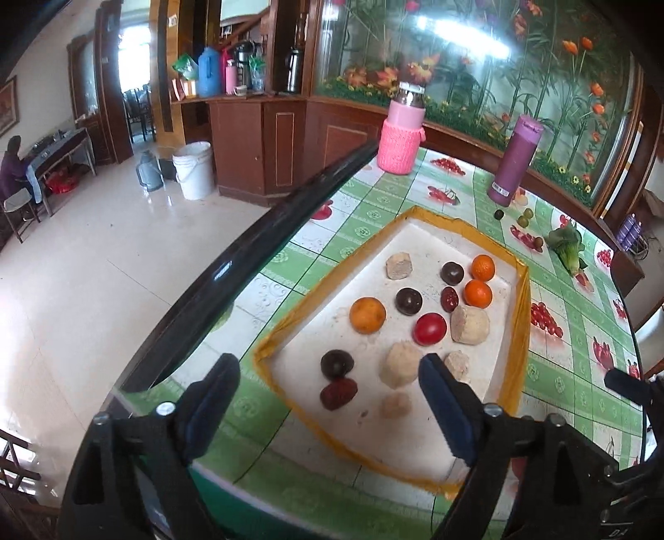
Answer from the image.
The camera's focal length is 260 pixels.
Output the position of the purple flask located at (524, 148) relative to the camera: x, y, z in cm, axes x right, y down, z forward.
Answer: (40.5, -28.3, 35.1)
